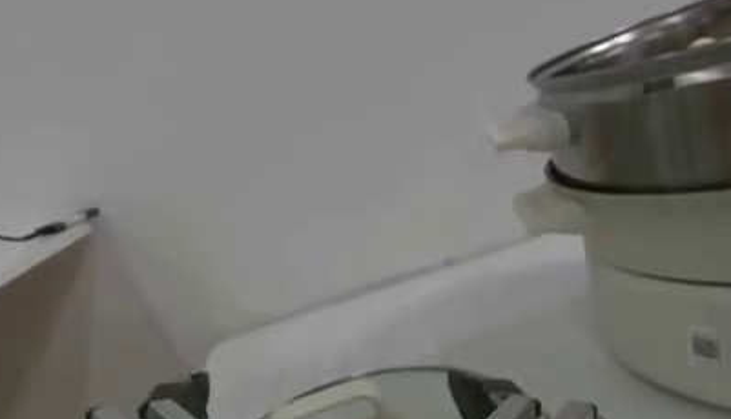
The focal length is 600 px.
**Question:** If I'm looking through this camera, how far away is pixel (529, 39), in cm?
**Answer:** About 72.2 cm.

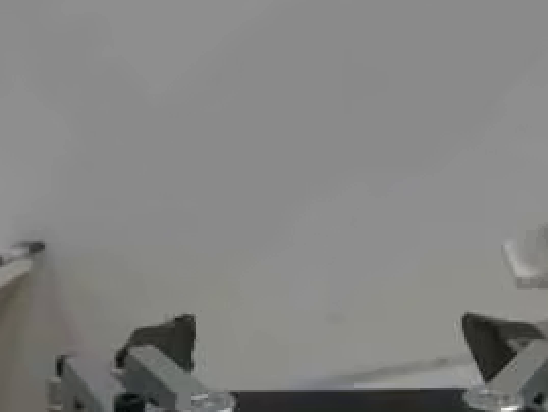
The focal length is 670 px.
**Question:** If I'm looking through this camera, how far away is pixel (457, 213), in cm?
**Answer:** About 70.5 cm.

